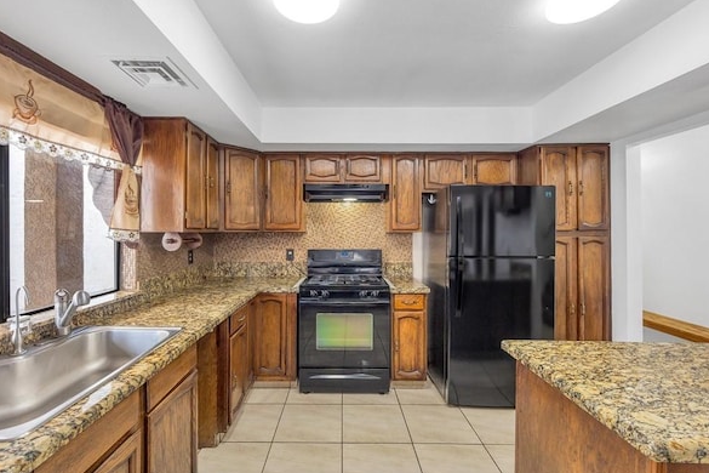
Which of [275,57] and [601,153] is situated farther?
[601,153]

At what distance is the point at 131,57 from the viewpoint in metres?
1.45

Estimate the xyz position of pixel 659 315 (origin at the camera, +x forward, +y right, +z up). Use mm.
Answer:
(4167, 3588, -933)

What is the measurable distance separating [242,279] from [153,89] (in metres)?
2.04

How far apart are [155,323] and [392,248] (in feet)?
7.71

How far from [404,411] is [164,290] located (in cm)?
206

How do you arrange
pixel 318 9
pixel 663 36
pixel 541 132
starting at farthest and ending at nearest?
pixel 541 132
pixel 663 36
pixel 318 9

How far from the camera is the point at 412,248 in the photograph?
360cm

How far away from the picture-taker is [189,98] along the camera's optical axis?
194 cm

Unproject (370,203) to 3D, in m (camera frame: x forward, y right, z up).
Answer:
(3.53, 0.16, 0.34)

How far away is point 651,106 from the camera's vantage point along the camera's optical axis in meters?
2.16

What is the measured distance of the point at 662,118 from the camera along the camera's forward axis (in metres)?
2.39

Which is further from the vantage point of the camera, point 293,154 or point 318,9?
point 293,154

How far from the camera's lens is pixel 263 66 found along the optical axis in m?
2.20

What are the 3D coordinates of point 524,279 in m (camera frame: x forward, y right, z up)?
(2.76, 1.33, -0.34)

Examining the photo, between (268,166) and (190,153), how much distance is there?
3.09 feet

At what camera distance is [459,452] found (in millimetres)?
2193

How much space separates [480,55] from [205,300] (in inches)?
93.9

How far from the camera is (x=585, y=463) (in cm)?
106

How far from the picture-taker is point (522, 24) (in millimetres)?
1814

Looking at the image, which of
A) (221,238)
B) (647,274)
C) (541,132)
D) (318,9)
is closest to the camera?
(318,9)

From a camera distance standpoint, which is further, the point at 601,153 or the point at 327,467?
the point at 601,153

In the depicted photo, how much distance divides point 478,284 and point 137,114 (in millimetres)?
2711
